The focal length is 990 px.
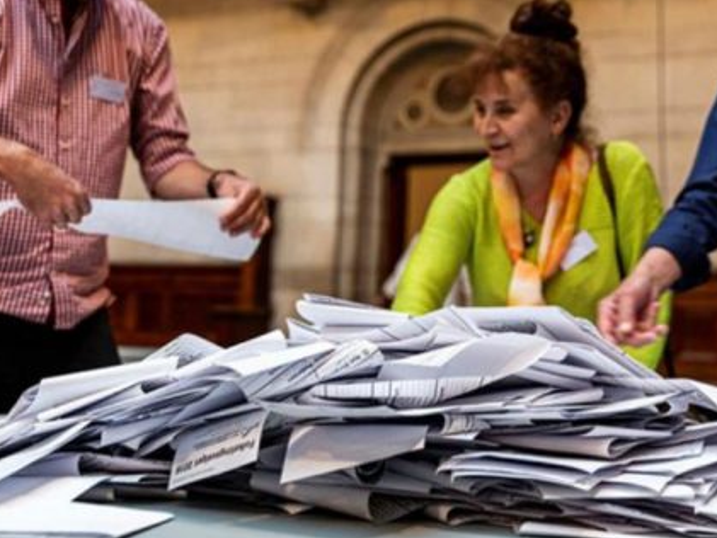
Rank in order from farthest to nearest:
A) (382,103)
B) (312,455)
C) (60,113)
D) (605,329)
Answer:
1. (382,103)
2. (60,113)
3. (605,329)
4. (312,455)

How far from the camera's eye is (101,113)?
1517mm

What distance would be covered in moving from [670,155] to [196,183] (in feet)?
15.5

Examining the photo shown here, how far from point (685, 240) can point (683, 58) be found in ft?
15.8

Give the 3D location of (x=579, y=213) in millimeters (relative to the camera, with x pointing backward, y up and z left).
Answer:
(-1766, 99, -398)

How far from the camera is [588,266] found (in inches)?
68.1

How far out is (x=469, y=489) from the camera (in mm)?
604

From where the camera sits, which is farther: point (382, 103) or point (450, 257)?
point (382, 103)

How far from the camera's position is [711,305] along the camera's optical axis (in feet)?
17.7

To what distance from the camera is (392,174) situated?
6.98 m

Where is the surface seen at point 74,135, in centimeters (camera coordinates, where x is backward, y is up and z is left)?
(-148, 20, 42)

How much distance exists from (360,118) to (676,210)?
5523 millimetres

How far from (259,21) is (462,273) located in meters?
5.44

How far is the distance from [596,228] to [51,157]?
0.91 metres

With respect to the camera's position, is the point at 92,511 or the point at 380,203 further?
the point at 380,203

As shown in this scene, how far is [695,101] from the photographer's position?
18.5ft

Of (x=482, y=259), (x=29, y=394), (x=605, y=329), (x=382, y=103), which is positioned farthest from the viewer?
(x=382, y=103)

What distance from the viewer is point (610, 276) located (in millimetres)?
1741

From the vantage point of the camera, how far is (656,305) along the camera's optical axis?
3.56 ft

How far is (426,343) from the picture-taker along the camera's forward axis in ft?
2.14

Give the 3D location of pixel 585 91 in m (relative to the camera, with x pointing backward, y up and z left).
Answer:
(-1.90, 0.34, -0.44)

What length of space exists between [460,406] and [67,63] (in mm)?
1063

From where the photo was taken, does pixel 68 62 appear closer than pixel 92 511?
No
